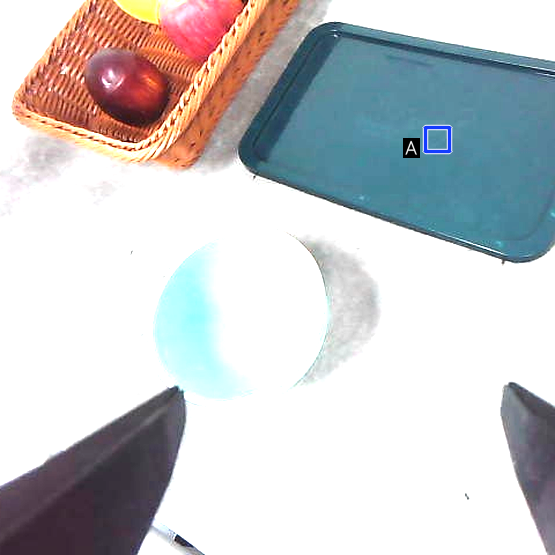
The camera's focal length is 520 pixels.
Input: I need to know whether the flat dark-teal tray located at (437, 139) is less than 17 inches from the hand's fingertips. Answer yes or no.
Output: yes
